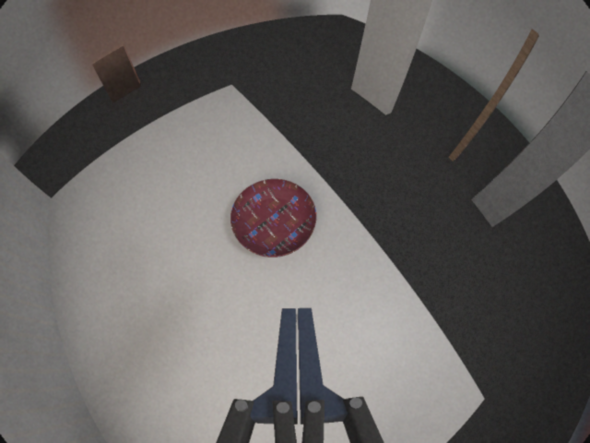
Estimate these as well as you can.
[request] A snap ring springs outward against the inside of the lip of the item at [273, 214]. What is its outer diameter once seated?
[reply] 16.2 cm.
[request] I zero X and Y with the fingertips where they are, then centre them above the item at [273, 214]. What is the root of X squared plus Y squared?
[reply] 19.1 cm.
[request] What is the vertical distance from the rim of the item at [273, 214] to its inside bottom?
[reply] 3.6 cm.
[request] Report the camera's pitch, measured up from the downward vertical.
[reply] 25°.
